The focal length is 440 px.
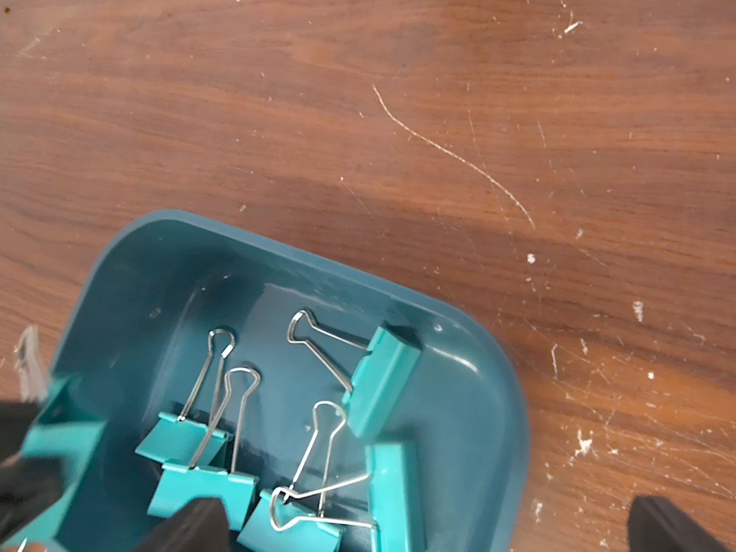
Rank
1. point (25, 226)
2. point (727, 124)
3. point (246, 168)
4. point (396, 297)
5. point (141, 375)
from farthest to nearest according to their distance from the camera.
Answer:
point (25, 226)
point (246, 168)
point (141, 375)
point (727, 124)
point (396, 297)

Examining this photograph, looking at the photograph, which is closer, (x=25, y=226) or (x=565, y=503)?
(x=565, y=503)

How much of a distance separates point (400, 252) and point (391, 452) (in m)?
0.105

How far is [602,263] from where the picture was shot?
0.714ft

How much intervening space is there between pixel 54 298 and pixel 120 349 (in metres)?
0.128

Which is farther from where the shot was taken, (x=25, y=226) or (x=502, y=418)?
(x=25, y=226)

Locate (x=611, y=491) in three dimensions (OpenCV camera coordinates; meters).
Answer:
(0.113, 0.093, 0.195)

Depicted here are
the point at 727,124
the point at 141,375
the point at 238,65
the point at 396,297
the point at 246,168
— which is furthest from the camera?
the point at 238,65

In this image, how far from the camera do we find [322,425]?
25.2 cm

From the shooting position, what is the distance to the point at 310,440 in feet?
0.828

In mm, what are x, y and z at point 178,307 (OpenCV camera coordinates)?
(-125, 20, 300)

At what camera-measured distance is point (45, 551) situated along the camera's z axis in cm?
30.9

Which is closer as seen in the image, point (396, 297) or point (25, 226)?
point (396, 297)

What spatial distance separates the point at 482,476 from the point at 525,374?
0.052m

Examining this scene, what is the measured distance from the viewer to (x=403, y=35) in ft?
0.963

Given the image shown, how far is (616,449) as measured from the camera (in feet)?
0.647

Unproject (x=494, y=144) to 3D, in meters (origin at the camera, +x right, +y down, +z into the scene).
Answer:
(0.076, -0.073, 0.253)

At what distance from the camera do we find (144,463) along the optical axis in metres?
0.287

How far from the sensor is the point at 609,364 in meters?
0.206

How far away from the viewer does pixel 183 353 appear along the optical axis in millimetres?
300

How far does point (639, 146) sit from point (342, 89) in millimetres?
189

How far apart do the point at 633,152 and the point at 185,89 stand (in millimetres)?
329

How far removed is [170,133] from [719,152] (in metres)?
0.367
